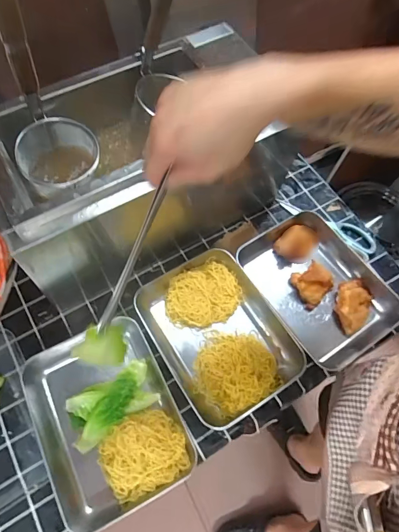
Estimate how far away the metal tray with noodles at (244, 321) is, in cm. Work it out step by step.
Endpoints: (168, 271), (262, 404)
True span ≈ 27.4 cm
Span in the image = √((262 − 168)² + (404 − 271)²) = 163 px
Focal length ≈ 360 px
Distance from the camera = focal length × true span / span in the image = 360 × 27.4 / 163 = 60.5 cm
